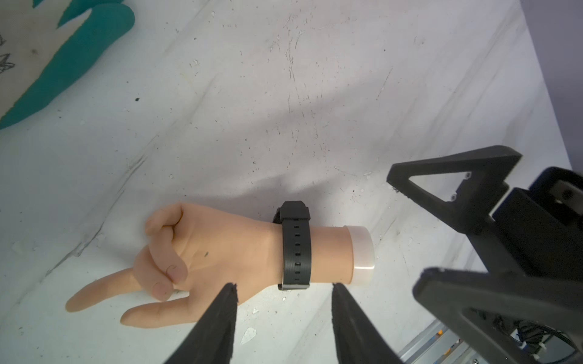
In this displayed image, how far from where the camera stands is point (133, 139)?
0.628ft

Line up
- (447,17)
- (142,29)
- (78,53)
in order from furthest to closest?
(447,17) > (142,29) > (78,53)

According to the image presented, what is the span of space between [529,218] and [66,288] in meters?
0.356

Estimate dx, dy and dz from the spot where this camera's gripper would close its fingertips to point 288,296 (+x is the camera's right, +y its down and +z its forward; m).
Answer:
(0.002, 0.071, 0.131)

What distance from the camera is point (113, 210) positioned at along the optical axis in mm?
185

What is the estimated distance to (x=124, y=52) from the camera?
0.632 ft

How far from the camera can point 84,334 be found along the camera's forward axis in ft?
0.575

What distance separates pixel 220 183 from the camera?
211 millimetres

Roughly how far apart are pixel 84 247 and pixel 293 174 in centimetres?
20.1

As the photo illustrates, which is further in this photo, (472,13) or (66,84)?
(472,13)

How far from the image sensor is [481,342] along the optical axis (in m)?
0.081

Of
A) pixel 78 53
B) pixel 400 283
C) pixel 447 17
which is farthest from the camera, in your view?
pixel 447 17

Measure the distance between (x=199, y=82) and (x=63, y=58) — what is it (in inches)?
4.00

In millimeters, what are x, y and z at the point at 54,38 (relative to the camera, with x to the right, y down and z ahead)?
(-185, -105, 162)

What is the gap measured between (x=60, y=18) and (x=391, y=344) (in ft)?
1.498

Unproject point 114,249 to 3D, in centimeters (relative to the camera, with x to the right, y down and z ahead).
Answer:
(-15.5, 5.9, 18.4)

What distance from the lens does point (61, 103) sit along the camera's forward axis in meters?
0.178

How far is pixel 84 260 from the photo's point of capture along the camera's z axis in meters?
0.177

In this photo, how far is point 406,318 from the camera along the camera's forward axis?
26.7cm

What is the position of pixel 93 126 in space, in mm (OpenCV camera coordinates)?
(-173, -45, 184)

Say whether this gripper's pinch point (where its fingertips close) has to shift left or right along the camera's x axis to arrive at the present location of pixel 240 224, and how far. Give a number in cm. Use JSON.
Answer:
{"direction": "left", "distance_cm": 4.0}

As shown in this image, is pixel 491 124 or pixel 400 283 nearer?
pixel 400 283

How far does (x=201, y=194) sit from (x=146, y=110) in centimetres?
9.1

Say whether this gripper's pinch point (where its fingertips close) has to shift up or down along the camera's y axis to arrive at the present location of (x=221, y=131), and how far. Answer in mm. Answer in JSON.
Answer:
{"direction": "up", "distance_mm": 98}

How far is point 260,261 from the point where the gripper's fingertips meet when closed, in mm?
78

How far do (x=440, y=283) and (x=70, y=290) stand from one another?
26.7cm

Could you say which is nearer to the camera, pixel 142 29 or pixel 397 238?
pixel 142 29
